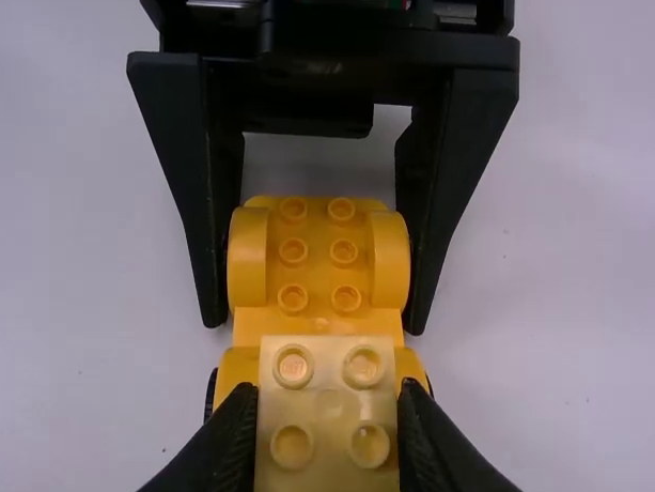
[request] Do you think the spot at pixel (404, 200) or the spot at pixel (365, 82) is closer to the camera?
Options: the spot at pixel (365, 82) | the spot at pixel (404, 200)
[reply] the spot at pixel (365, 82)
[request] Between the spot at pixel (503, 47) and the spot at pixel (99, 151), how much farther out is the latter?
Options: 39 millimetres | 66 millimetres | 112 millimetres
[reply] 66 millimetres
